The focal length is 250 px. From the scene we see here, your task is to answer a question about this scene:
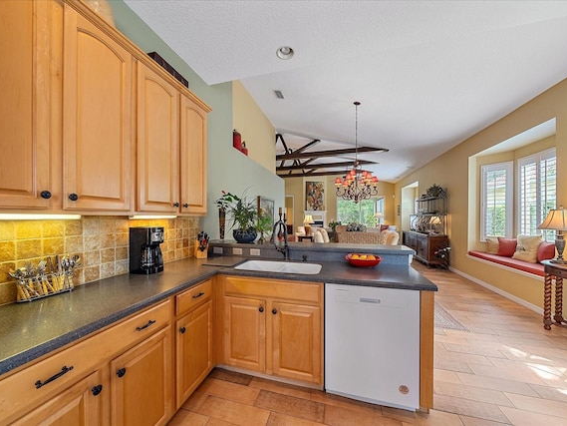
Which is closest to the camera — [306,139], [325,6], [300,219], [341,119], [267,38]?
[325,6]

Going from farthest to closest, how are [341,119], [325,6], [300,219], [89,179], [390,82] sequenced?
1. [300,219]
2. [341,119]
3. [390,82]
4. [325,6]
5. [89,179]

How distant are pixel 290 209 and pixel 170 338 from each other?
975 cm

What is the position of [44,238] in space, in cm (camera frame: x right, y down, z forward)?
(-129, 14, 128)

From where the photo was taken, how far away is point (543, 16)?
176 cm

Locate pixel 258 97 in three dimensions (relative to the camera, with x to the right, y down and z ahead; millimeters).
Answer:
(-440, -2002, 4254)

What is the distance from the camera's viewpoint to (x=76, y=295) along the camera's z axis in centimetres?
129

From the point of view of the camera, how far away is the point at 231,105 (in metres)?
3.37

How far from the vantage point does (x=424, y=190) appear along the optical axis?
24.3ft

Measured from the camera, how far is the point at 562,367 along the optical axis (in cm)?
219

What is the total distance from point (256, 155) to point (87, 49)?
3641 millimetres

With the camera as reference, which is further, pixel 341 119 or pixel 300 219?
pixel 300 219

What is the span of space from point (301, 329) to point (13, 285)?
164 centimetres

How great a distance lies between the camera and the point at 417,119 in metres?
4.20

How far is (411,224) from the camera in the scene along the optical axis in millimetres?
9020

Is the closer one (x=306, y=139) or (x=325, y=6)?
(x=325, y=6)

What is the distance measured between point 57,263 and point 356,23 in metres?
2.47

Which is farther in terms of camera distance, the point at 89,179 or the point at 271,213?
the point at 271,213

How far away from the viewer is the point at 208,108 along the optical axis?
7.15 ft

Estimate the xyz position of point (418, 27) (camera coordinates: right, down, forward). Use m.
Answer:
(0.98, -1.36, 1.84)

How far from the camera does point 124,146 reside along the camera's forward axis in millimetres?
1382

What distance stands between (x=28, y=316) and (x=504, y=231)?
6436 mm

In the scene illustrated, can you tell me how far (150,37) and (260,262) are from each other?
2142mm
